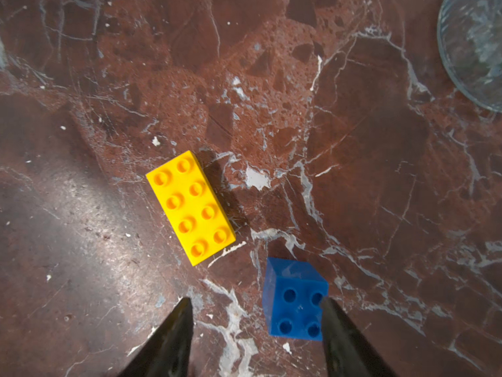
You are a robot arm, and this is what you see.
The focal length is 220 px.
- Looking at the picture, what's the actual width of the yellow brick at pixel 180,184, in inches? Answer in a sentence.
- The width of the yellow brick at pixel 180,184 is 1.3 in.
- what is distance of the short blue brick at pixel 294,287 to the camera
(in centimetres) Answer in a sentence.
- The z-distance from the camera to the short blue brick at pixel 294,287 is 12.9 cm.
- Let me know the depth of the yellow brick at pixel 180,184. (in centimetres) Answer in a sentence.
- The yellow brick at pixel 180,184 sits 14.7 cm from the camera.
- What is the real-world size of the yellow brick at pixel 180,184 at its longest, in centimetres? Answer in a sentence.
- The actual length of the yellow brick at pixel 180,184 is close to 6.4 cm.
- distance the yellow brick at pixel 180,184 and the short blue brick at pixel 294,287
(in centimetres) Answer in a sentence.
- The vector from the yellow brick at pixel 180,184 to the short blue brick at pixel 294,287 has a length of 9.3 cm.
